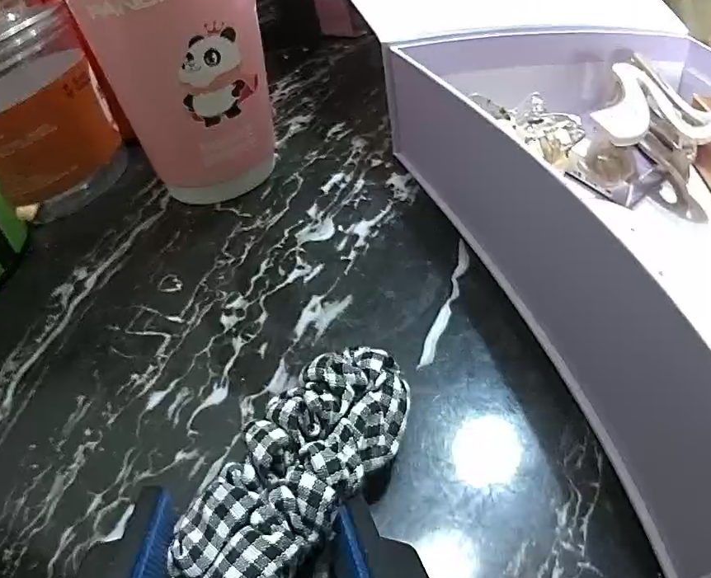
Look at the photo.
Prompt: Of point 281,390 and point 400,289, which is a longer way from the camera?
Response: Point 400,289.

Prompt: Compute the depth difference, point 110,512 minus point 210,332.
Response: -1.9 inches.

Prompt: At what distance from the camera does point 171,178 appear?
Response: 8.9 inches.

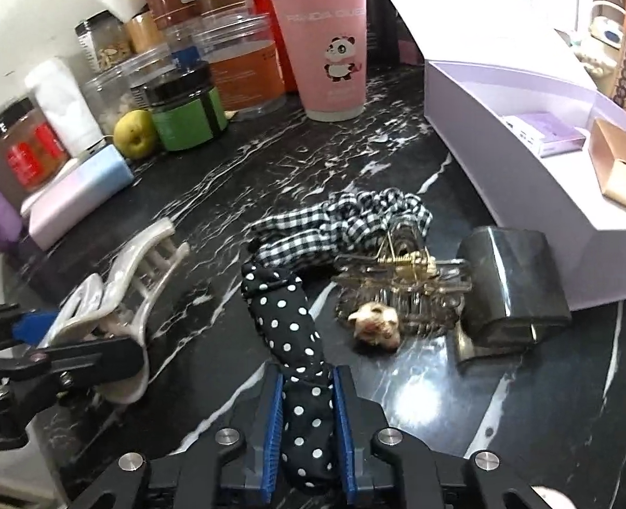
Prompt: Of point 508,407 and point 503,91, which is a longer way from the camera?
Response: Point 503,91.

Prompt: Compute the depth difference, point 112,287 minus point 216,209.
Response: -3.7 inches.

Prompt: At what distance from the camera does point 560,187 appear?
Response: 4.2 inches.

